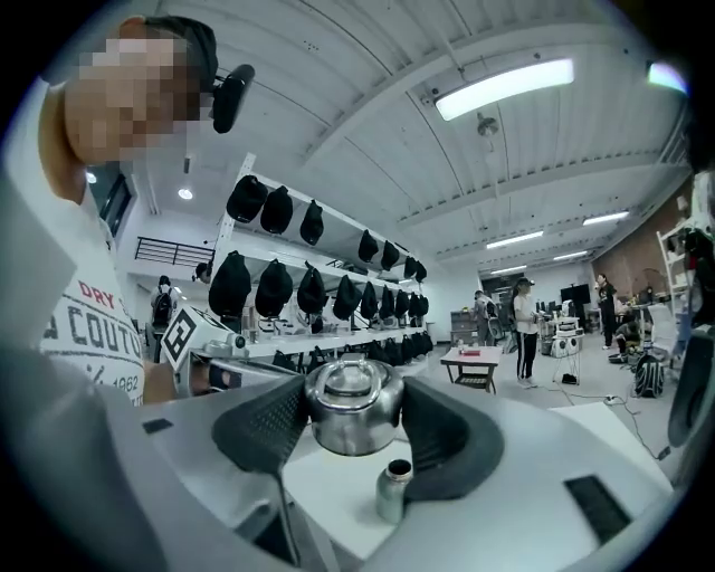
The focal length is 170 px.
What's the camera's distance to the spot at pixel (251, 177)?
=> Around 0.64 m.
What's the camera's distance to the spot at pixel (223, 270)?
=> Around 0.52 m.
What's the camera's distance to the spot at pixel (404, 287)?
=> Around 1.61 m.
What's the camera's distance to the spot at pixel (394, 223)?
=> Around 2.99 m.
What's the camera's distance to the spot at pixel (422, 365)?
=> Around 1.71 m.
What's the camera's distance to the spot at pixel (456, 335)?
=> Around 4.64 m.
